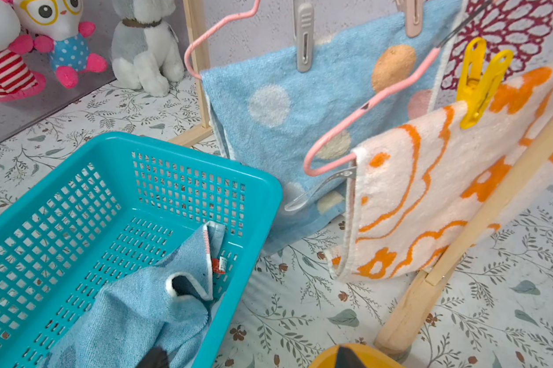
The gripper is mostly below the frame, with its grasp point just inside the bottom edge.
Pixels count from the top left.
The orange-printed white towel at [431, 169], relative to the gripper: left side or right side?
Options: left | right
right
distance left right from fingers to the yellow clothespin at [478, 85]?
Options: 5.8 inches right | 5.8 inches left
5.8 inches right
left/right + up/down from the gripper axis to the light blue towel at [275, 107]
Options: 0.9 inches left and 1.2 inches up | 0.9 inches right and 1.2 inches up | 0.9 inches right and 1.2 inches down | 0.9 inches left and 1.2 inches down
0.9 inches right and 1.2 inches up
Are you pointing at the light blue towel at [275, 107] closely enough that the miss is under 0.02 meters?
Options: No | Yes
No
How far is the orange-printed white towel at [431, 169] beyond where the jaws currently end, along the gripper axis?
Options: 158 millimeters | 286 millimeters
158 millimeters
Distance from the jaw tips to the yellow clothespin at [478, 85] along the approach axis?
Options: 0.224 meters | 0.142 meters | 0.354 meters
0.142 meters
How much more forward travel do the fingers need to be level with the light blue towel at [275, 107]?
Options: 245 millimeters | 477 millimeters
245 millimeters
